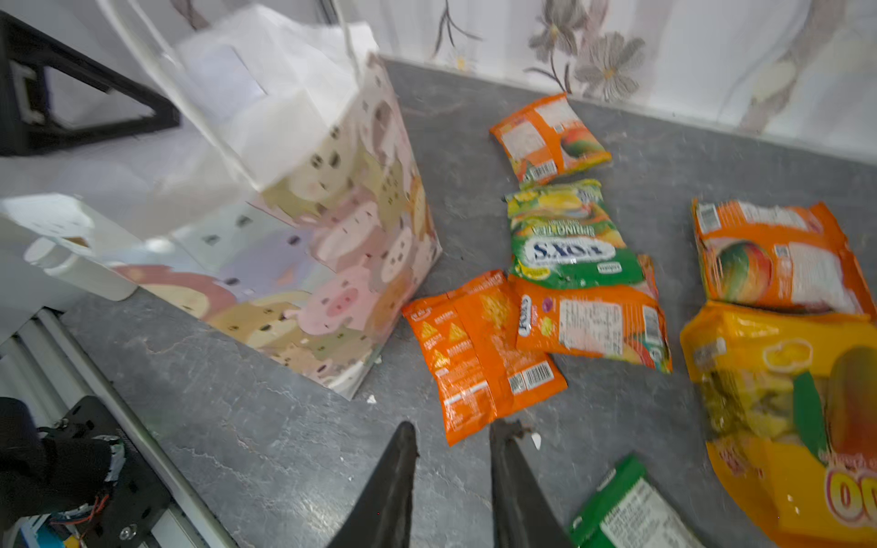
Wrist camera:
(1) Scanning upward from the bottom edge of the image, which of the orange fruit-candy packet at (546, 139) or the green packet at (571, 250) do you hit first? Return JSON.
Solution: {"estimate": "the green packet"}
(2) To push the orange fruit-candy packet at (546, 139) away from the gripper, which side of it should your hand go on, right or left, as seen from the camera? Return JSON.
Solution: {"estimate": "left"}
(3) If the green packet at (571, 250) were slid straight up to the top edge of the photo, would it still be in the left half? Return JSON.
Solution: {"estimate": "no"}
